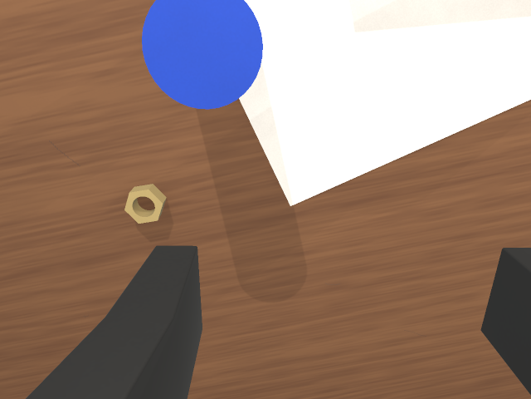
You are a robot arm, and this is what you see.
Along where the gripper points, the separation between its tips and the surface at column 482, row 39 is 14.2 centimetres.
The range from the camera to the cylinder near column 202, row 50 is 12.7 centimetres.
The move that takes the tool tip to the surface at column 17, row 353, in its own frame, is 18.7 centimetres left, 14.1 centimetres down and 13.2 centimetres forward.
Depth-wise, along the approach, the nut near column 140, row 211 lies in front of the fingers by 13.1 centimetres.
Measured along the approach axis, the fingertips are short of the surface at column 370, row 155 by 14.0 centimetres.
To aim the arm at the cylinder near column 202, row 50, jog it 3.9 centimetres left and 5.2 centimetres up.
